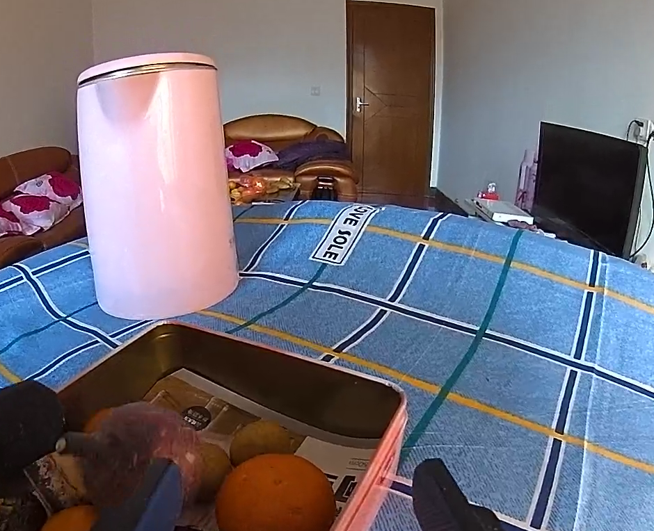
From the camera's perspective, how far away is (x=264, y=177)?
3115 mm

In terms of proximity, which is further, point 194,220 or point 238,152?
point 238,152

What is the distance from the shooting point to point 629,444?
0.655 ft

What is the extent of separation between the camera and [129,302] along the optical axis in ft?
1.080

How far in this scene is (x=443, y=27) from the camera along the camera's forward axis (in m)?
3.797

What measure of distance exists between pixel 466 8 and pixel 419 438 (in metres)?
3.965

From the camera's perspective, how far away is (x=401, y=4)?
372.8 cm

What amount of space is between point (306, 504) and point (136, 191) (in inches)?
10.33

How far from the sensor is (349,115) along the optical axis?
414.2 centimetres

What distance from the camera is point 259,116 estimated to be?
3.756 m

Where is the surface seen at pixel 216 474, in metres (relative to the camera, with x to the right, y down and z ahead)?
(-0.046, 0.086, 0.158)

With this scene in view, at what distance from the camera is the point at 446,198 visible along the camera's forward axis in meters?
4.094

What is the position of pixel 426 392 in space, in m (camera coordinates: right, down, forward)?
(0.062, 0.076, 0.249)

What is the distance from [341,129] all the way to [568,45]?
8.695 feet

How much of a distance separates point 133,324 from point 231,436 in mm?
167

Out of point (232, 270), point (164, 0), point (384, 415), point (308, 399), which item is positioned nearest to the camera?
point (384, 415)

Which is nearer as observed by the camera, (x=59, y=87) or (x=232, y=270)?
(x=232, y=270)

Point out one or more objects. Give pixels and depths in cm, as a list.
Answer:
- yellowish-brown round fruit [261,442]: 17.7 cm
- blue checked tablecloth [602,418]: 22.4 cm
- large orange [275,508]: 13.1 cm
